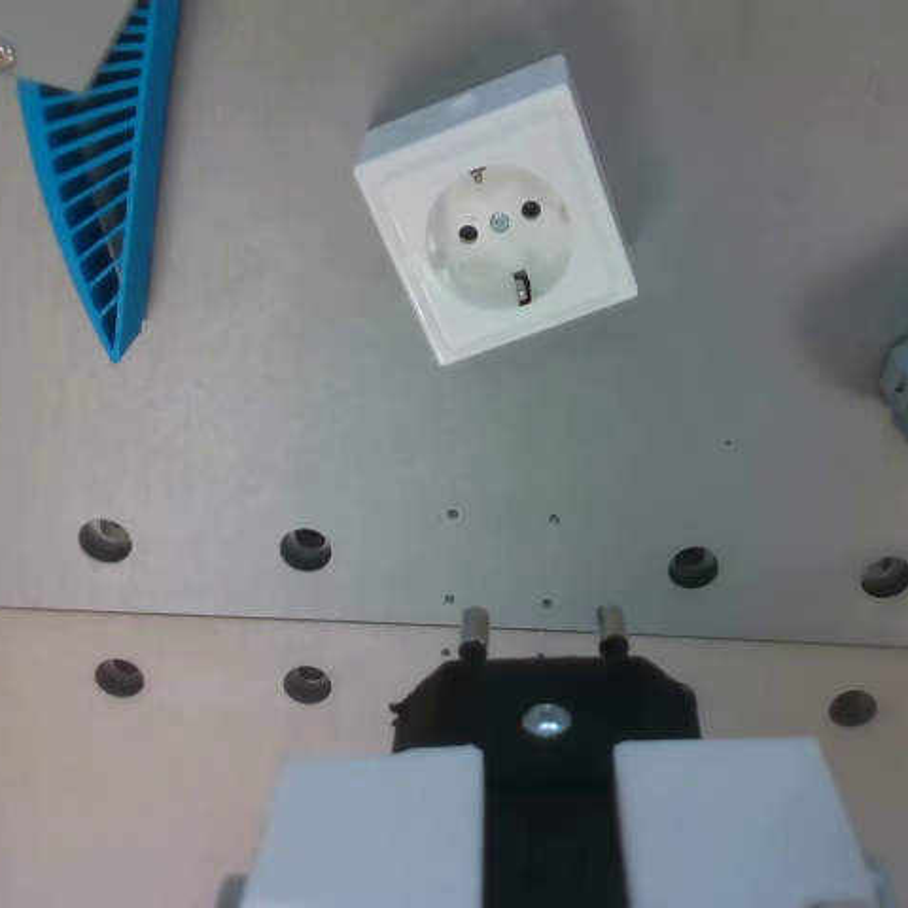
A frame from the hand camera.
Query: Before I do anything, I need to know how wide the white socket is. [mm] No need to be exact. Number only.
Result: 60
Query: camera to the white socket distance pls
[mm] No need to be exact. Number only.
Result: 314
